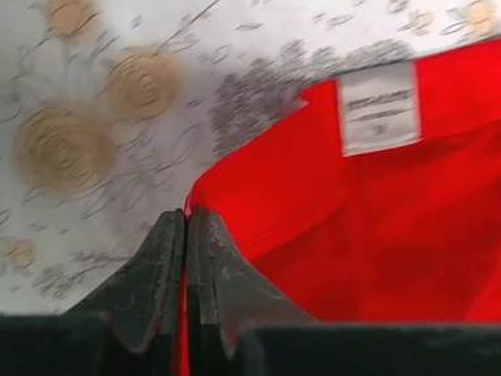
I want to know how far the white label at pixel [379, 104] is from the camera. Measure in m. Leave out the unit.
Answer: 0.233
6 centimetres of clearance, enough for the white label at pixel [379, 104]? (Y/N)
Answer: Y
